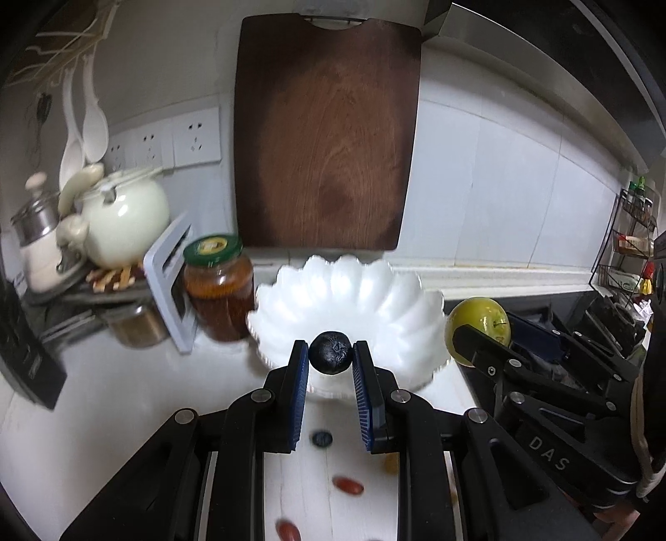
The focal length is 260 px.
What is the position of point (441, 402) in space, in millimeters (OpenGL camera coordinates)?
(148, -158, -287)

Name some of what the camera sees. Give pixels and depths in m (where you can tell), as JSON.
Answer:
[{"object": "white scalloped bowl", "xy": [374, 291], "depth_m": 0.445}, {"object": "white desk", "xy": [104, 395]}, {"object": "small dark berry", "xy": [330, 352], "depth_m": 0.116}]

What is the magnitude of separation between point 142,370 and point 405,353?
1.303 feet

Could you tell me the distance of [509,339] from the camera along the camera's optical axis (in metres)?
0.137

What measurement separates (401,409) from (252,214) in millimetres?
370

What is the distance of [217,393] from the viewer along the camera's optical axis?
287mm

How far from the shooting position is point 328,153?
1.098 ft

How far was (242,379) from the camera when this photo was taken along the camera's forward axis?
0.310m

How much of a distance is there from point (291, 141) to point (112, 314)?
1.169 feet

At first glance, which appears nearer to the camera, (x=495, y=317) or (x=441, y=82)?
(x=495, y=317)

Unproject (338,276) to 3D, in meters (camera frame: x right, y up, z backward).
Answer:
(0.015, 0.011, -0.451)

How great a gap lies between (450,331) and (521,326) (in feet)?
0.187

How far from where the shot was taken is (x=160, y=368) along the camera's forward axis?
30.3cm

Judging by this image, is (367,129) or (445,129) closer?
(367,129)

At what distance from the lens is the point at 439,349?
0.310 meters

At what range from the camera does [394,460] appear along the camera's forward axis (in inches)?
8.26

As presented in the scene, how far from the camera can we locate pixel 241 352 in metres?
0.349

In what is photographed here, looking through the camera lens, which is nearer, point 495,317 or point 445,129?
point 495,317
